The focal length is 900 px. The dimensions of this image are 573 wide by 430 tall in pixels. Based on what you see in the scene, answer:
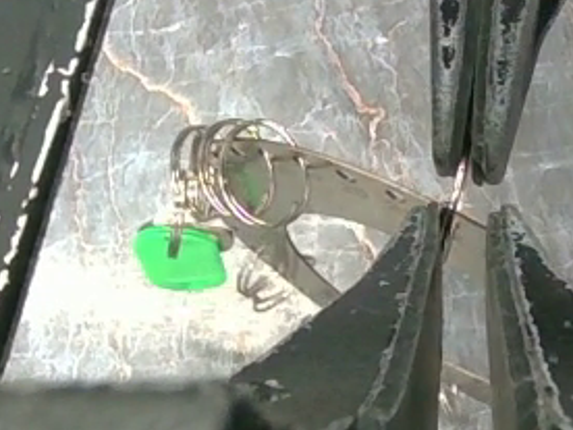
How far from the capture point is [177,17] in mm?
373

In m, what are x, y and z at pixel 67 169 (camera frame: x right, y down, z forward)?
(-0.077, -0.018, 0.350)

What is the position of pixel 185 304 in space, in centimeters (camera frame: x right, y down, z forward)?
(-3.2, 3.0, 32.7)

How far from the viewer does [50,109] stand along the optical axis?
35.9cm

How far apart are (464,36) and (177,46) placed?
24.4 centimetres

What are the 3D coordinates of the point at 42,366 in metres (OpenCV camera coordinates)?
(-0.077, 0.048, 0.323)

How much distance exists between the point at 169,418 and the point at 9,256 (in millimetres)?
313

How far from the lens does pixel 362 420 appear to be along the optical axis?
7.1 centimetres

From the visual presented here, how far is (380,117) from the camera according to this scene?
349 mm

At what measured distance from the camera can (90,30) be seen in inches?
14.67

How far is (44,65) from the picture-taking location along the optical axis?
0.367 metres

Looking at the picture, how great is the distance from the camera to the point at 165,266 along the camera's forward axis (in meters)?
0.326

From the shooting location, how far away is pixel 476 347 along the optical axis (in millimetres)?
311

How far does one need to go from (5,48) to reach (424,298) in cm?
29.2

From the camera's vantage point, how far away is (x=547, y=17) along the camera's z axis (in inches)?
5.95
